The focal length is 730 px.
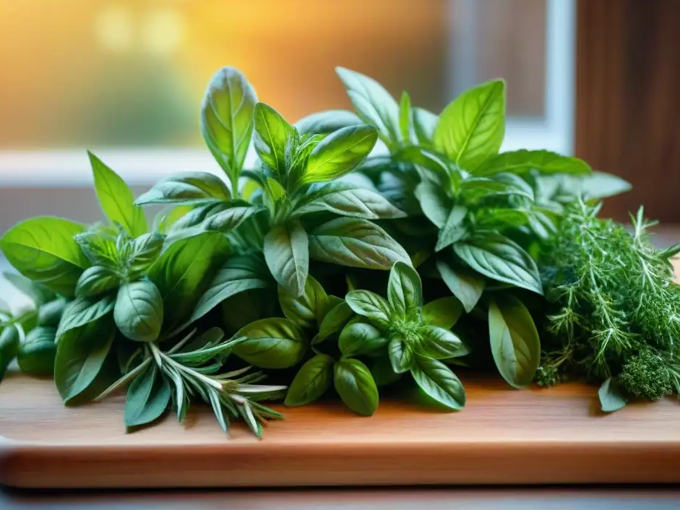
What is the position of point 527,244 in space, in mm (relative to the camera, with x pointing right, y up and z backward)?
(159, 9, -620)

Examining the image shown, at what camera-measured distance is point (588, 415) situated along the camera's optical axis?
0.50m

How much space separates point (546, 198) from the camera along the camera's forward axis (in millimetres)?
652

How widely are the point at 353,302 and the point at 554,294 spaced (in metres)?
0.17

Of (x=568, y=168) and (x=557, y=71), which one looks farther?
(x=557, y=71)

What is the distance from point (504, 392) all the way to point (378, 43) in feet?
2.00

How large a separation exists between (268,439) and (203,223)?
0.15 metres

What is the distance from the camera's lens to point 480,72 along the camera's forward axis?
1026 mm

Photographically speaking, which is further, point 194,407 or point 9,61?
point 9,61

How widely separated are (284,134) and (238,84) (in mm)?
79

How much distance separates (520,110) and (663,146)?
204mm

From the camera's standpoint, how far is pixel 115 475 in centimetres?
47

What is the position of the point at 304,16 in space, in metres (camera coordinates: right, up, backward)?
(-0.05, 0.32, -0.98)

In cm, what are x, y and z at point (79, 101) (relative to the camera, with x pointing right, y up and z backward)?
(-35, 20, -98)

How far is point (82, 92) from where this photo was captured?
3.19 ft

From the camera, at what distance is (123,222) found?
59cm

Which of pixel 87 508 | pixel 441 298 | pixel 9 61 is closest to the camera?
pixel 87 508

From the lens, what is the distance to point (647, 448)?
46 centimetres

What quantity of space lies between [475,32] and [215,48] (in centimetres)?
36

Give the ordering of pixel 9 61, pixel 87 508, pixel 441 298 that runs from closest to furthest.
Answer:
pixel 87 508 < pixel 441 298 < pixel 9 61

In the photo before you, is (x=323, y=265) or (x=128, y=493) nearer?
(x=128, y=493)

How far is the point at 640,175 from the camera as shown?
0.94 metres

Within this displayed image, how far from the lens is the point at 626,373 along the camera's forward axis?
515mm
